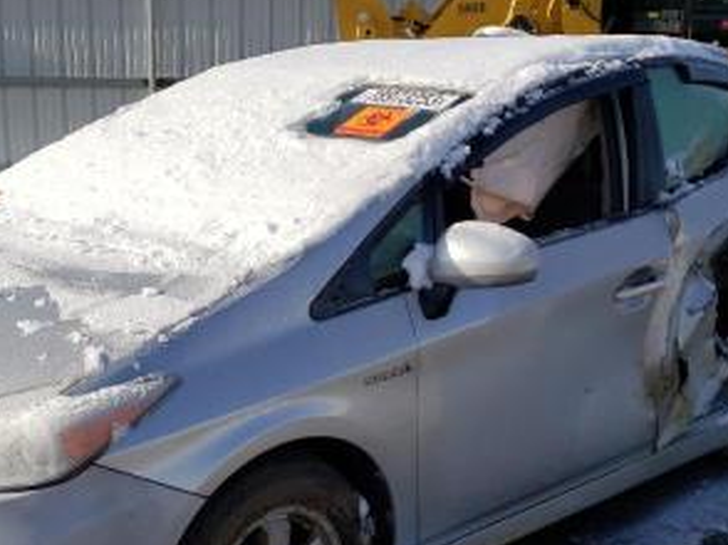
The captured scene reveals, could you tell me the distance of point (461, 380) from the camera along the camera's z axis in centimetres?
329

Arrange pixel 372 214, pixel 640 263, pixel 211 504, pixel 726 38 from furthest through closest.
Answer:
pixel 726 38 → pixel 640 263 → pixel 372 214 → pixel 211 504

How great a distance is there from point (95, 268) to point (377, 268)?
2.48 feet

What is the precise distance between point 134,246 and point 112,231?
0.56 ft

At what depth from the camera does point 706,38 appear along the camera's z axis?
10.5 metres

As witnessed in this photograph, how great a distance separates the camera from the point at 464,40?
4422 millimetres

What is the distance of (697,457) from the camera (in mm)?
4375

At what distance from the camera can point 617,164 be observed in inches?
157

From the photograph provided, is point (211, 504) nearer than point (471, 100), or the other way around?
point (211, 504)

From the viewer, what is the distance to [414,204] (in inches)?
131

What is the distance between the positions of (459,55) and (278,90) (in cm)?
60

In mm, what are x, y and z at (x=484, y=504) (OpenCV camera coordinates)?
(337, 652, 3444)

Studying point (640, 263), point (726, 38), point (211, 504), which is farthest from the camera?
point (726, 38)

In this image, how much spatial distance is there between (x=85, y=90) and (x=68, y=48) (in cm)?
49

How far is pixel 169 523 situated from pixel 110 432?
24 centimetres

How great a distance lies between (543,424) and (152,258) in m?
1.23

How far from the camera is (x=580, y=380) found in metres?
3.70

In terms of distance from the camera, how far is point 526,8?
33.0 ft

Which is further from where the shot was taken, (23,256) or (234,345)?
(23,256)

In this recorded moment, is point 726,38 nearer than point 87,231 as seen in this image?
No

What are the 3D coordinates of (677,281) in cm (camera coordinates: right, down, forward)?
(101, 3, 409)

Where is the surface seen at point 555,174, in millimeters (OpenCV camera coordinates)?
(574, -290, 3799)

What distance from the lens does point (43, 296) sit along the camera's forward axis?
3084mm
